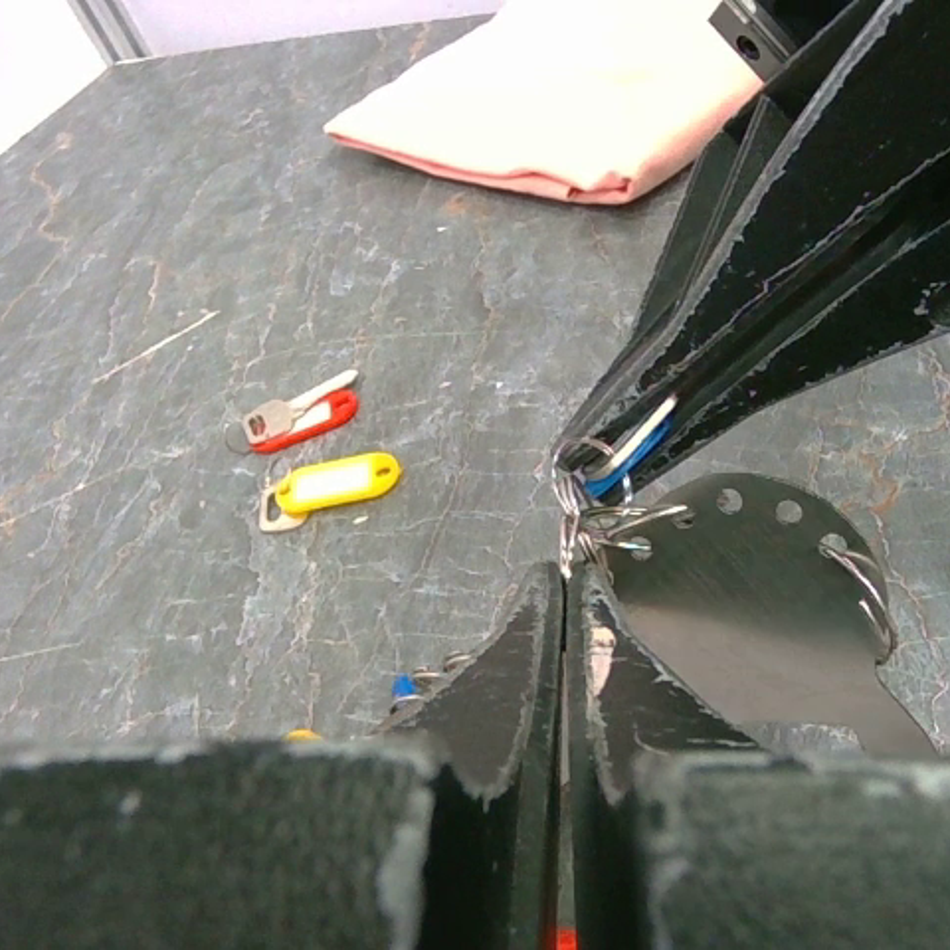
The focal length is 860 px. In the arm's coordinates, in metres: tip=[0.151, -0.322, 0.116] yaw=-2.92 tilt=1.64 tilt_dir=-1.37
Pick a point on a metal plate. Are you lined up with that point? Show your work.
Metal plate: at (755, 612)
Going straight down, the gripper lands at: (666, 819)
Offset right in the image: about 0.031 m
Offset up in the image: about 0.001 m
Image right, in the arm's axes = (cos(yaw), sin(yaw)) = (cos(-2.92), sin(-2.92)) = (-0.976, -0.220)
Image up, in the arm's axes = (-sin(yaw), cos(yaw)) = (0.220, -0.976)
Move = offset right * image right + offset up * image up = 0.031 * (-0.976, -0.220) + 0.001 * (0.220, -0.976) = (-0.030, -0.008) m
New position = tip + move = (0.151, -0.322) + (-0.030, -0.008) = (0.121, -0.330) m
Distance to move = sqrt((-0.030)^2 + (-0.008)^2) = 0.031 m
Lined up (within 0.02 m)? 0.031 >= 0.02, so no
